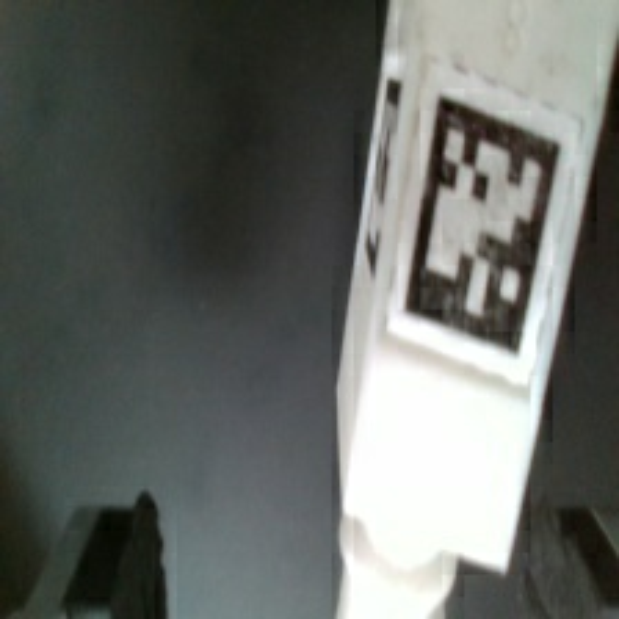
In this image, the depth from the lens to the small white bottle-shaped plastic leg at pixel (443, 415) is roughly 75 millimeters.
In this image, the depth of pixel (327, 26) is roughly 94 millimeters.
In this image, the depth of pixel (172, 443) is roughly 110 millimeters.
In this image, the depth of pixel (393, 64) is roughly 87 millimeters.
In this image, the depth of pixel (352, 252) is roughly 102 millimeters.
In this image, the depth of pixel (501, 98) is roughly 68 millimeters.
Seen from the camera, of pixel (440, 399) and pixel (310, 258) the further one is pixel (310, 258).
